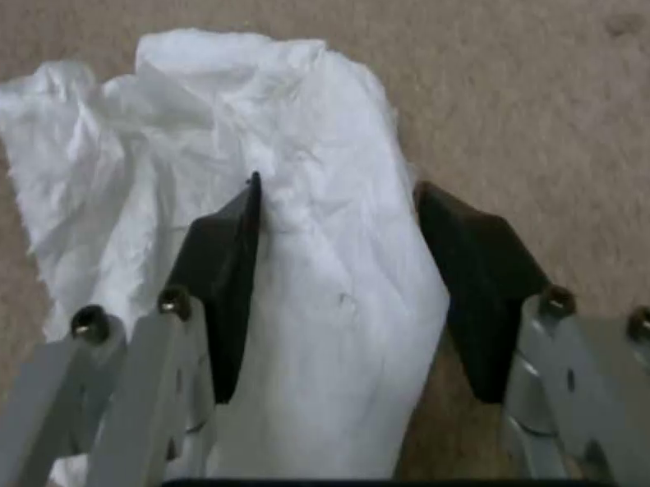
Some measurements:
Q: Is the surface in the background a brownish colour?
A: Yes, it is brownish.
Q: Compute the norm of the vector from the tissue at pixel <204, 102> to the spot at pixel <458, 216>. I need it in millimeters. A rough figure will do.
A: 95
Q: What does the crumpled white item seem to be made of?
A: It seems to be made of thin, soft paper, like tissue or paper towel.
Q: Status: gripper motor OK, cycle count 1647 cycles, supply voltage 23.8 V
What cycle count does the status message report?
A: The status message reports a cycle count of 1647 cycles.
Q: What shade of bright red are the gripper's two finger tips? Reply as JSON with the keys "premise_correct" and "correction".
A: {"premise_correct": false, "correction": "The gripper's finger tips are black, not bright red."}
